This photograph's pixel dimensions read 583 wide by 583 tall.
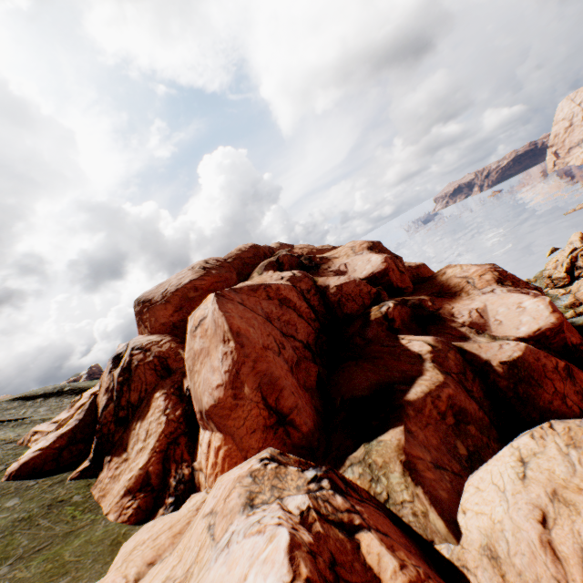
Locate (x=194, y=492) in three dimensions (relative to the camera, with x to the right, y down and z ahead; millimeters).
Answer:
(-6937, 14363, 20844)

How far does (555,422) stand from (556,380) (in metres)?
14.4

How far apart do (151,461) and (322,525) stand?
65.5ft

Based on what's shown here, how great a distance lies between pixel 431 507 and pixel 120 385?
27.7 meters

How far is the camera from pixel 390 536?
8.52m

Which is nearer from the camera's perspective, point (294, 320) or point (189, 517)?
point (189, 517)

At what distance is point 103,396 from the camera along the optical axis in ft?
94.8

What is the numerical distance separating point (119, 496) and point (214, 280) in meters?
21.4

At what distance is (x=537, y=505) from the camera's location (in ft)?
26.9

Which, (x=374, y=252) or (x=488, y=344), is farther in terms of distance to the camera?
(x=374, y=252)

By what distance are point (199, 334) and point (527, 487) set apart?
19.7 metres

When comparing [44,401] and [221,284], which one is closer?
[221,284]

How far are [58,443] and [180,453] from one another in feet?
56.1

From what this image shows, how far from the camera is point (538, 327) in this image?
23.4 meters

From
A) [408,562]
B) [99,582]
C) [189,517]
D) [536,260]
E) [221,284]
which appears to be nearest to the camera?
[408,562]

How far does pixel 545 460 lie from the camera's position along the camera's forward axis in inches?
354

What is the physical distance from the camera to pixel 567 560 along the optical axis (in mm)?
7387

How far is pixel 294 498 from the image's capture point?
30.4 ft

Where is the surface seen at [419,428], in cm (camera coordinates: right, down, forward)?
(647, 693, 1474)

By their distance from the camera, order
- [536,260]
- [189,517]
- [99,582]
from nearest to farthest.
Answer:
[99,582]
[189,517]
[536,260]

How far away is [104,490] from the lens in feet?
77.9

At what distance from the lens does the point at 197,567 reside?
913 centimetres

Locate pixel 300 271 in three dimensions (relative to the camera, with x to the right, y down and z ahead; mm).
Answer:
(985, -2230, 33188)
